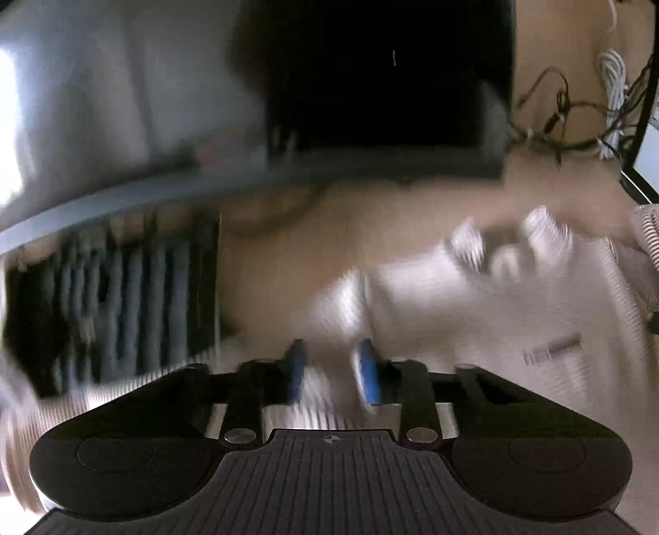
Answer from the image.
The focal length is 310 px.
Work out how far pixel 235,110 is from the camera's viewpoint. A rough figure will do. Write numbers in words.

thirteen centimetres

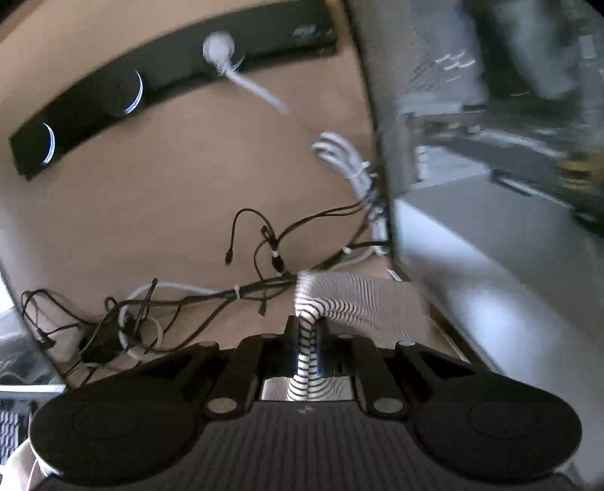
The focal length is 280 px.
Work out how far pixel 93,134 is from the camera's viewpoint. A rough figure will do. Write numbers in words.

twenty-five centimetres

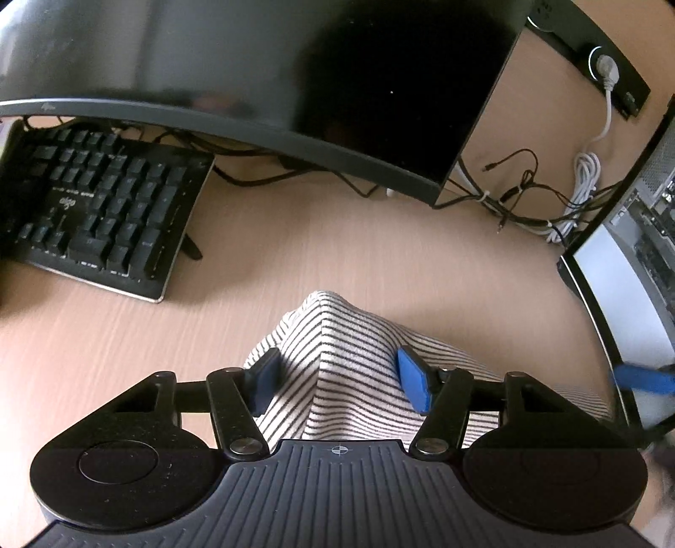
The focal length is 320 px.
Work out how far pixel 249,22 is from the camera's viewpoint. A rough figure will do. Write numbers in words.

fifteen centimetres

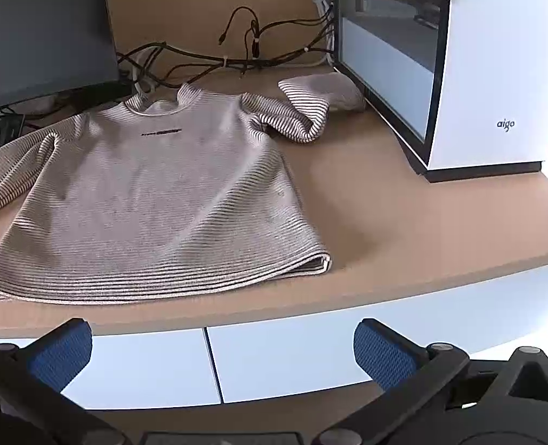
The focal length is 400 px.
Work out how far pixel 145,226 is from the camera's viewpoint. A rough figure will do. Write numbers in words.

thirty-nine centimetres

